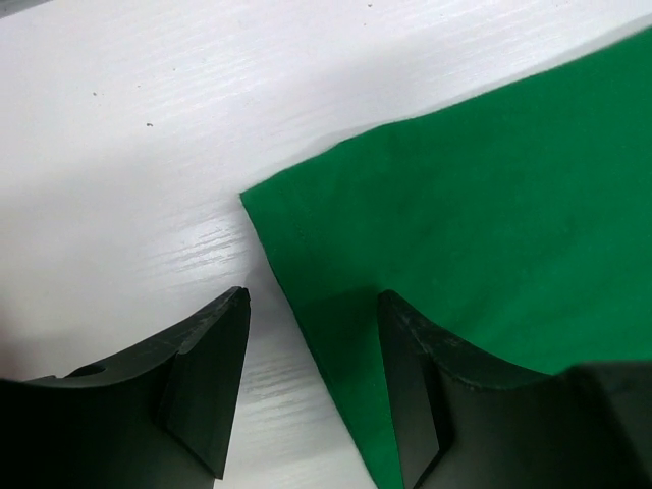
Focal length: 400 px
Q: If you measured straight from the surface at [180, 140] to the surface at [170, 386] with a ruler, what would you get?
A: 9.9 cm
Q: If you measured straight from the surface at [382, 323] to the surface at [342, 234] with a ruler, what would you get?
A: 3.6 cm
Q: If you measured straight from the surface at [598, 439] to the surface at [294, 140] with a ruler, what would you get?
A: 13.1 cm
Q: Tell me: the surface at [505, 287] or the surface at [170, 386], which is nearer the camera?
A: the surface at [170, 386]
